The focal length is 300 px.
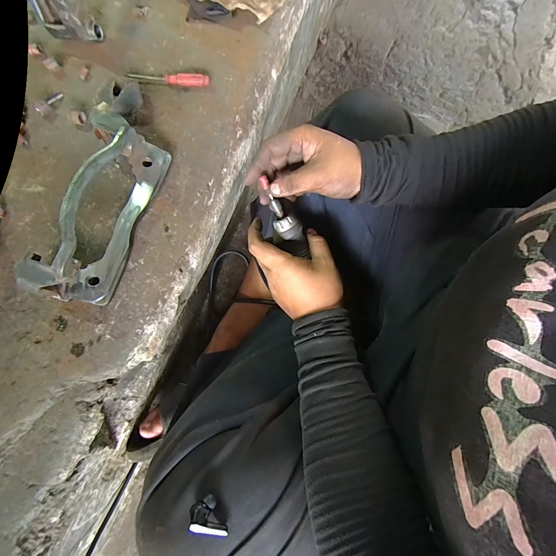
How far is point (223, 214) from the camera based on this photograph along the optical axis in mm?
398

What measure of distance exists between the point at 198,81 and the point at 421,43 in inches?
23.69

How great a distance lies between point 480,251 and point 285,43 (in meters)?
0.381

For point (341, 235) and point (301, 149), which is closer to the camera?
point (301, 149)

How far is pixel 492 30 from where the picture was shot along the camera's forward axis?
2.214 ft

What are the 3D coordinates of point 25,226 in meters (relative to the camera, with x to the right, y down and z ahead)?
(-0.283, -0.057, 0.331)

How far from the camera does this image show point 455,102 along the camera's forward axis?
63.6cm

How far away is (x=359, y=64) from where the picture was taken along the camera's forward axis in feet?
2.173

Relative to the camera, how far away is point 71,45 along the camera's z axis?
1.254 feet

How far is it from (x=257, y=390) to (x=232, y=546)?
0.127 metres

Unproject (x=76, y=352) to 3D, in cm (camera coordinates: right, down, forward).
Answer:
(-20.5, 7.6, 30.0)

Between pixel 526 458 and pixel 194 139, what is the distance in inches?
15.48

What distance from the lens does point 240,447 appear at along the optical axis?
0.901 ft

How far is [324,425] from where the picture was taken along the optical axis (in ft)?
0.827

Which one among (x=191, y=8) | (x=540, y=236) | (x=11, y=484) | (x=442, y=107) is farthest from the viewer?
(x=442, y=107)

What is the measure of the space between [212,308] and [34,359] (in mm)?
276

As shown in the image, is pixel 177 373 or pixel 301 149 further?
pixel 177 373

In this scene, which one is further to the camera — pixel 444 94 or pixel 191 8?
pixel 444 94

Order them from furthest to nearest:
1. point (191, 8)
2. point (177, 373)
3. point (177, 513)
point (177, 373) → point (191, 8) → point (177, 513)

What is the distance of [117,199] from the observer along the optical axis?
337 millimetres

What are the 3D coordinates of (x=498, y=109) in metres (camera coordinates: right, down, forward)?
(0.466, -0.355, 0.624)

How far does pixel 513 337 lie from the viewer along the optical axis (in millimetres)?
158

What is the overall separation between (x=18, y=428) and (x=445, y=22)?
105.4cm
